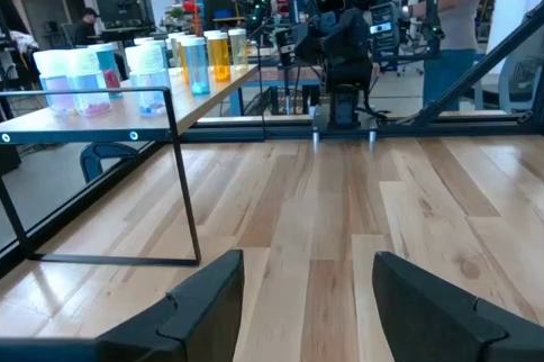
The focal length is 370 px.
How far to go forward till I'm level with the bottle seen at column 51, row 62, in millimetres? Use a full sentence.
The approach depth from the fingertips to the bottle seen at column 51, row 62 is about 281 millimetres.
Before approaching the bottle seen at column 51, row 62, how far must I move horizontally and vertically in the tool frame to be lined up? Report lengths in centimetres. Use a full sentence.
The sideways and vertical offset from the gripper's axis to the bottle seen at column 51, row 62 is 23.7 centimetres to the left and 6.7 centimetres up.
